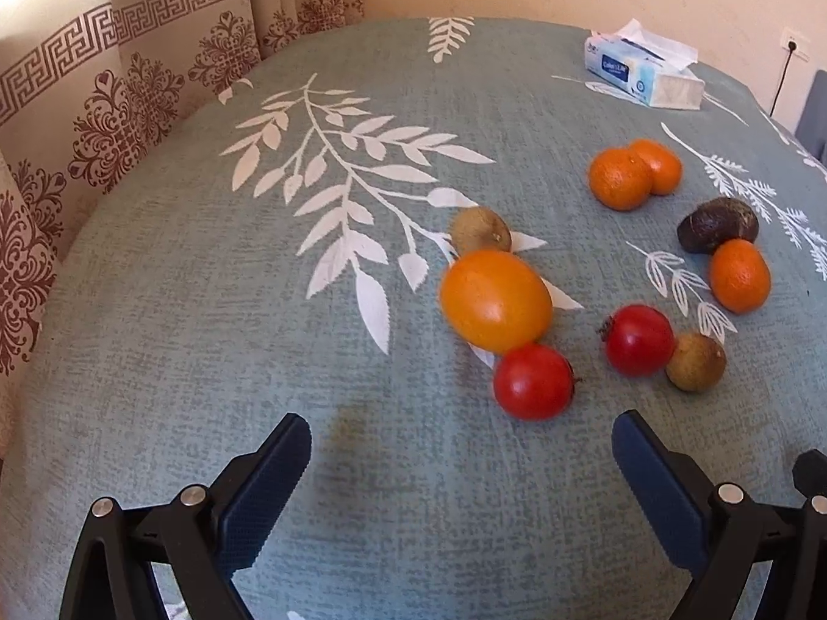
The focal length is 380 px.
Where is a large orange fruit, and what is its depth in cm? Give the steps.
Location: (496, 300)
Opposite edges: (457, 260), (532, 341)
Size in pixels = sqrt((532 - 457)**2 + (341 - 260)**2) = 110 px
True size ~ 4.1 cm
Depth = focal length * true size / size in pixels = 380 * 4.1 / 110 = 14.2 cm
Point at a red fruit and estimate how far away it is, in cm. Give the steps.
Location: (533, 383)
Opposite edges: (493, 381), (574, 381)
Size in pixels = 574 - 493 = 81 px
True size ~ 2.7 cm
Depth = focal length * true size / size in pixels = 380 * 2.7 / 81 = 12.7 cm
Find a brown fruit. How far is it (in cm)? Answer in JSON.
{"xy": [699, 361], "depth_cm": 12.6}
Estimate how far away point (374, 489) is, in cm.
11.4
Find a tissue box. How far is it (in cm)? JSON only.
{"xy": [615, 58], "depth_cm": 32.2}
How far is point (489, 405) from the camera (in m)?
0.14
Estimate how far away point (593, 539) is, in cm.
10.3
